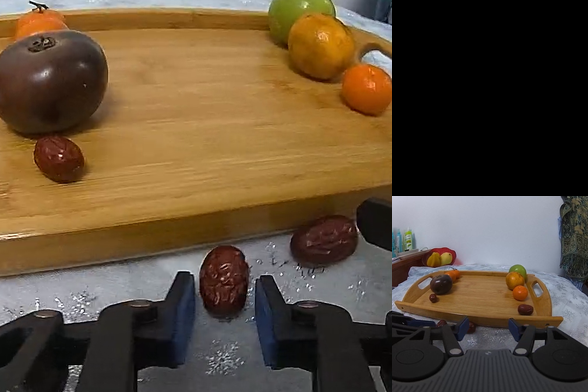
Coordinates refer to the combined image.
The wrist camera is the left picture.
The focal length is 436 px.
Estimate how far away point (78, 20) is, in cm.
32.8
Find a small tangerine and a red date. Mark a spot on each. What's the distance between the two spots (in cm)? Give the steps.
Small tangerine: at (367, 89), depth ≈ 27.9 cm
Red date: at (224, 288), depth ≈ 15.7 cm
Offset in the image plane ≈ 13.9 cm
Depth offset = 27.9 − 15.7 = 12.2 cm
Distance = √(offset in the image plane² + depth offset²) = √(13.9² + 12.2²) = 18.5 cm
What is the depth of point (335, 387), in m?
0.066
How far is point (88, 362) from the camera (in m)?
0.073
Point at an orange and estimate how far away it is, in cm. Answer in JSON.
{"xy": [318, 54], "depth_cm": 29.9}
